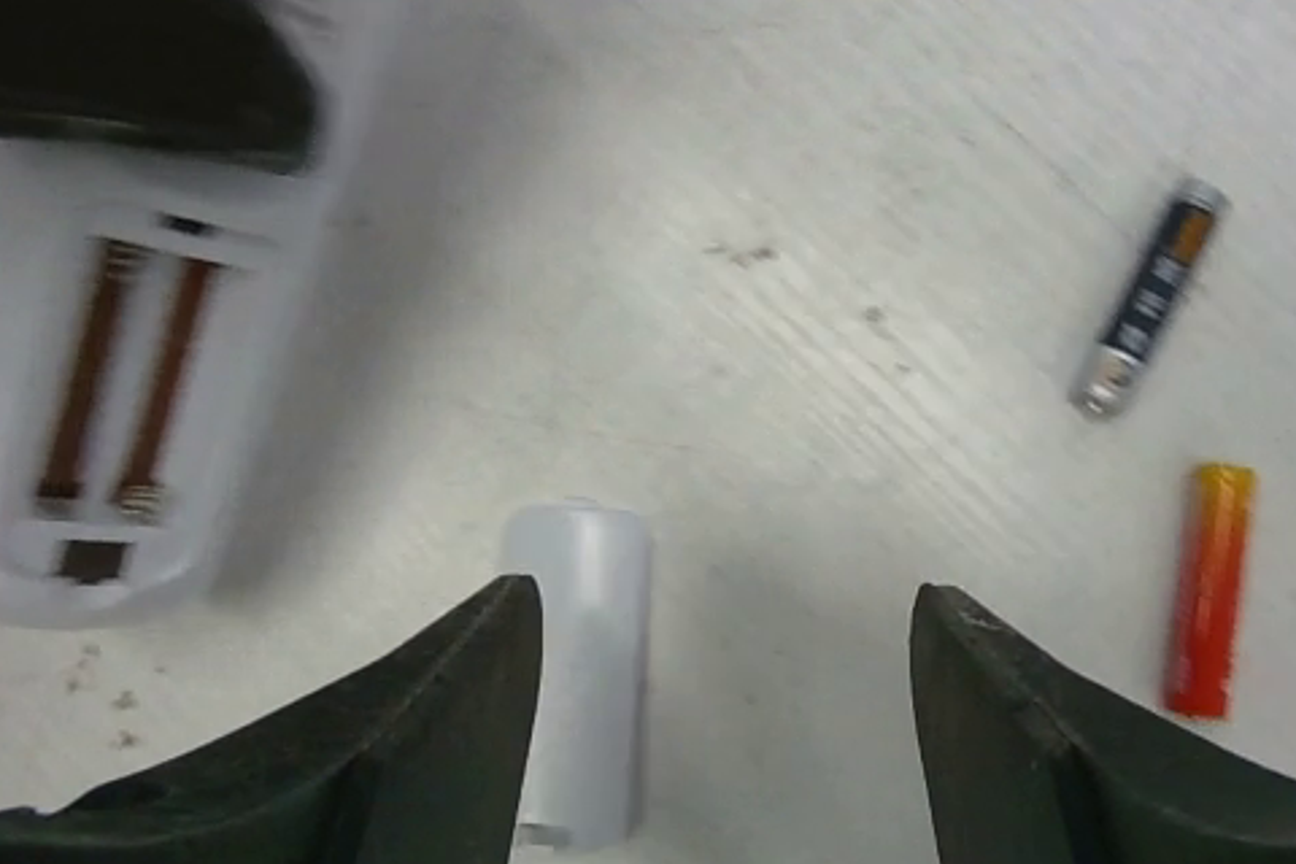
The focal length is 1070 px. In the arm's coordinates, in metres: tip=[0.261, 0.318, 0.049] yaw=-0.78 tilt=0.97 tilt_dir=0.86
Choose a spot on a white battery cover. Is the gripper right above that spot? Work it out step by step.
White battery cover: at (579, 673)
Going straight down, the gripper lands at: (749, 601)
Gap right in the image ≈ -0.030 m
Gap up in the image ≈ -0.013 m
Image right, in the arm's axes = (cos(yaw), sin(yaw)) = (cos(-0.78), sin(-0.78)) = (0.711, -0.703)
Image up, in the arm's axes = (-sin(yaw), cos(yaw)) = (0.703, 0.711)
Move = gap right × image right + gap up × image up = -0.030 × (0.711, -0.703) + (-0.013) × (0.703, 0.711) = (-0.030, 0.012) m
New position = tip + move = (0.261, 0.318) + (-0.030, 0.012) = (0.231, 0.330) m
Distance to move = √((-0.030)² + 0.012²) = 0.032 m
Lined up (within 0.02 m)? 0.032 ≥ 0.02, so no
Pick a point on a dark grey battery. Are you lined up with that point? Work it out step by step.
Dark grey battery: at (1154, 295)
Going straight down, the gripper lands at: (749, 601)
Gap right in the image ≈ 0.071 m
Gap up in the image ≈ 0.052 m
Image right, in the arm's axes = (cos(yaw), sin(yaw)) = (cos(-0.78), sin(-0.78)) = (0.711, -0.703)
Image up, in the arm's axes = (-sin(yaw), cos(yaw)) = (0.703, 0.711)
Move = gap right × image right + gap up × image up = 0.071 × (0.711, -0.703) + 0.052 × (0.703, 0.711) = (0.087, -0.013) m
New position = tip + move = (0.261, 0.318) + (0.087, -0.013) = (0.348, 0.305) m
Distance to move = √(0.087² + (-0.013)²) = 0.088 m
Lined up (within 0.02 m)? 0.088 ≥ 0.02, so no
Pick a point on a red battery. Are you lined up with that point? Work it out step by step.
Red battery: at (1208, 592)
Going straight down, the gripper lands at: (749, 601)
Gap right in the image ≈ 0.078 m
Gap up in the image ≈ 0.002 m
Image right, in the arm's axes = (cos(yaw), sin(yaw)) = (cos(-0.78), sin(-0.78)) = (0.711, -0.703)
Image up, in the arm's axes = (-sin(yaw), cos(yaw)) = (0.703, 0.711)
Move = gap right × image right + gap up × image up = 0.078 × (0.711, -0.703) + 0.002 × (0.703, 0.711) = (0.057, -0.053) m
New position = tip + move = (0.261, 0.318) + (0.057, -0.053) = (0.318, 0.265) m
Distance to move = √(0.057² + (-0.053)²) = 0.078 m
Lined up (within 0.02 m)? 0.078 ≥ 0.02, so no
